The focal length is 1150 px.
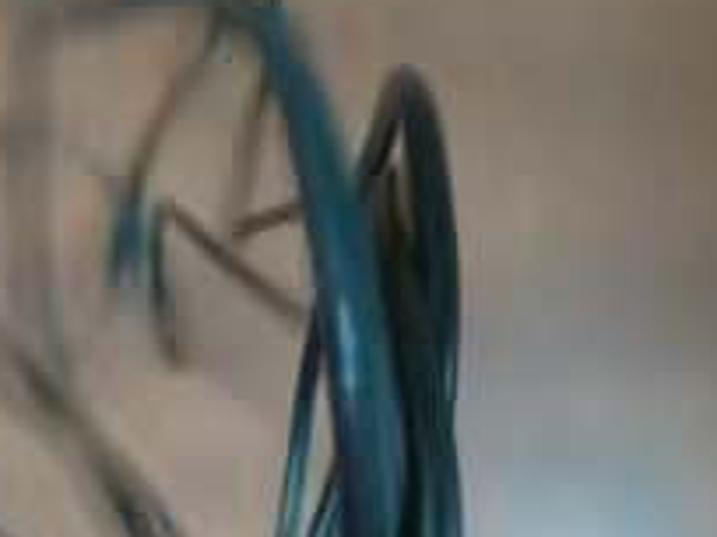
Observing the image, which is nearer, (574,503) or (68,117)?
(68,117)

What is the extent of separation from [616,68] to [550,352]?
0.153 meters

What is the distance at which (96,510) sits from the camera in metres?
0.416

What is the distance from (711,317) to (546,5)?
0.565 feet

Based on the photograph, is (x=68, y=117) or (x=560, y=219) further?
(x=560, y=219)

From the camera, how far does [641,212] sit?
0.547 metres

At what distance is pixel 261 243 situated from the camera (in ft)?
1.524

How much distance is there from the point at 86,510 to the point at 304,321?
0.360 ft

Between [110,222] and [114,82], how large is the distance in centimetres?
5.8

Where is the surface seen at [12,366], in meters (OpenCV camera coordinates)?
(-0.124, 0.035, 0.415)

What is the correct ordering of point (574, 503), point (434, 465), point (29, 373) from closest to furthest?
point (434, 465) < point (29, 373) < point (574, 503)

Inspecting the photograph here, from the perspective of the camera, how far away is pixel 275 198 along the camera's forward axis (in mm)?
470

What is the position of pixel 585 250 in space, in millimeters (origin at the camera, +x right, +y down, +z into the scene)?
(106, -8, 528)

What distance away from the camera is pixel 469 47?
52.7 cm

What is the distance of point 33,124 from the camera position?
1.437 ft

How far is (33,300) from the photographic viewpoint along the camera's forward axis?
1.390ft

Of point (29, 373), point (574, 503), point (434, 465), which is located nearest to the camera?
point (434, 465)

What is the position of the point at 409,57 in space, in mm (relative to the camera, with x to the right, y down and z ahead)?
(23, -95, 512)

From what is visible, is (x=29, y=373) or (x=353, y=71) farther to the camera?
(x=353, y=71)

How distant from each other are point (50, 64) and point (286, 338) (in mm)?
141

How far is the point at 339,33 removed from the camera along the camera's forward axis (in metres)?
0.500

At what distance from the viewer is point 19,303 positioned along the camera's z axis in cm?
42.1
